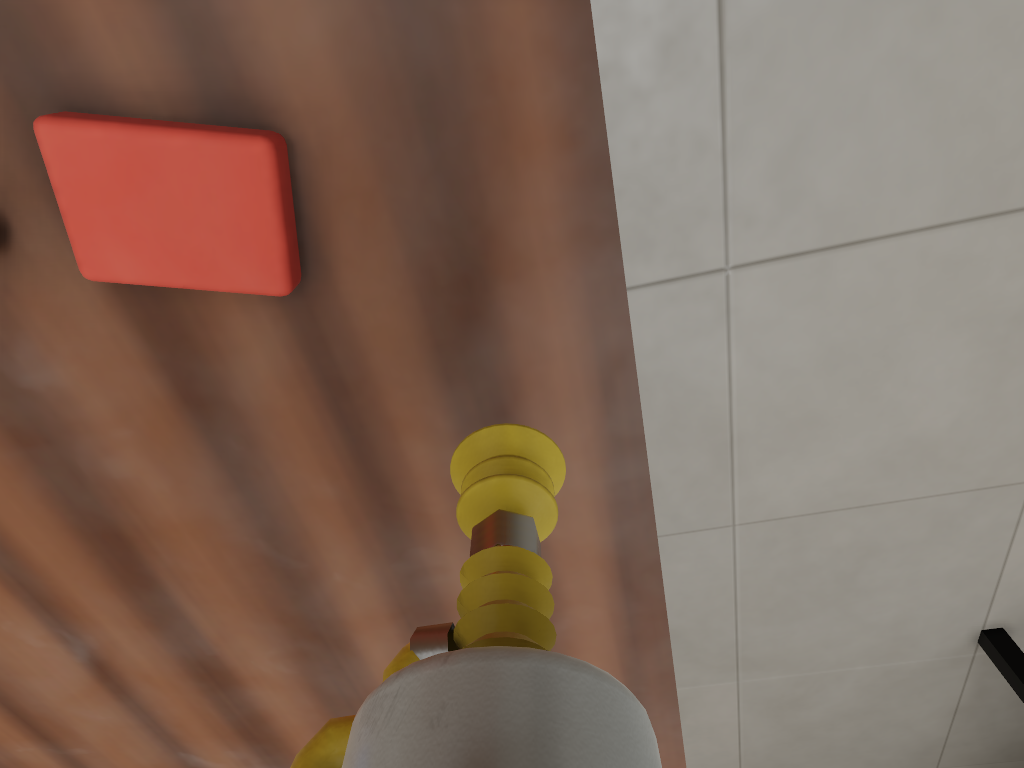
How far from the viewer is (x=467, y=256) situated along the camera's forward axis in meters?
0.149

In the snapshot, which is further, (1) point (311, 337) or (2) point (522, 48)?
(1) point (311, 337)

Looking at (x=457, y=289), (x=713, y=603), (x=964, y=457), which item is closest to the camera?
(x=457, y=289)

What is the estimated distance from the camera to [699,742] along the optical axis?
67.68 inches

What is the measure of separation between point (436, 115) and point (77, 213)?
8.6 cm

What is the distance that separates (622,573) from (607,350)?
0.311 feet

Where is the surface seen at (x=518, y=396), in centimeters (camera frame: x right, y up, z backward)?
(0.2, -0.4, -17.1)

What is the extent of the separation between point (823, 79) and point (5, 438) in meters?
0.963

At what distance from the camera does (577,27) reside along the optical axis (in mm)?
122

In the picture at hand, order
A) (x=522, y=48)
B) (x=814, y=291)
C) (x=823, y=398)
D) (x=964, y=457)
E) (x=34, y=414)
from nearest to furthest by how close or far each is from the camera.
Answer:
(x=522, y=48) → (x=34, y=414) → (x=814, y=291) → (x=823, y=398) → (x=964, y=457)

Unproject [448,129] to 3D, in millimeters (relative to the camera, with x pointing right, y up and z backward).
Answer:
(-15, 59, -133)

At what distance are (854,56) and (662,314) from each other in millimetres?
439

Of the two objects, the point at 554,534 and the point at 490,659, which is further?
the point at 554,534

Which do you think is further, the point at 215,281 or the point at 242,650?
the point at 242,650

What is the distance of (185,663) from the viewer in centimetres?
24.4

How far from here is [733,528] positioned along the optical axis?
4.106 ft

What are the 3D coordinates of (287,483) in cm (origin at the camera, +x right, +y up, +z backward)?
(-7.5, -3.3, -19.0)

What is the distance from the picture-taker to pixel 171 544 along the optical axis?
0.206 meters

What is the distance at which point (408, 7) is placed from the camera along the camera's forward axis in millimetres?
121

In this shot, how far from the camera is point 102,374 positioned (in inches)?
6.64

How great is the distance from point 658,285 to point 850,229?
1.004 ft

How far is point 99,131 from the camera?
12.3 cm

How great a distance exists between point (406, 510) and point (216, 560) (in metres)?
0.077
